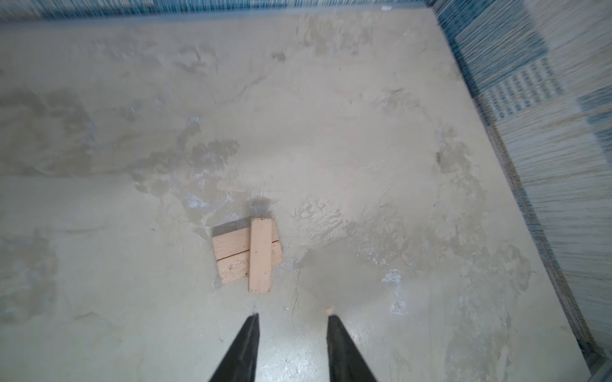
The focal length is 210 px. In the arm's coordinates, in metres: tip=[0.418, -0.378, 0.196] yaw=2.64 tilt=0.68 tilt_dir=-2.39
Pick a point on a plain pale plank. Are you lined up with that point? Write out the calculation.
Plain pale plank: pixel (260, 259)
Spot straight below the gripper: (258, 257)
Offset right in the picture ≈ 0.003 m
Offset up in the picture ≈ -0.002 m
Picture right, in the arm's axes = (cos(yaw), sin(yaw)) = (cos(2.64), sin(2.64)) = (-0.877, 0.481)
Picture up, in the arm's axes = (-sin(yaw), cos(yaw)) = (-0.481, -0.877)
Move = offset right * picture right + offset up * picture up = 0.003 * (-0.877, 0.481) + (-0.002) * (-0.481, -0.877) = (-0.002, 0.003) m
New position = tip + move = (0.418, -0.378) + (-0.002, 0.003) = (0.416, -0.375) m
Distance to move = sqrt((-0.002)^2 + 0.003^2) = 0.004 m
Lined up (within 0.02 m)? 0.004 < 0.02, so yes
